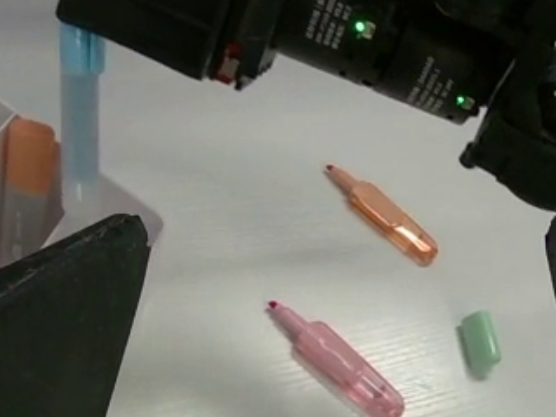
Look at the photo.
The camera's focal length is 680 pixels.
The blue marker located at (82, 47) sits 23.4 cm from the gripper's fingertips.
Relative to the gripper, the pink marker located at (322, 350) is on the left.
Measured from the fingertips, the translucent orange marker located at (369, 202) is 40.9 cm away.
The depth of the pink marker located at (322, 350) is 45.7 cm.
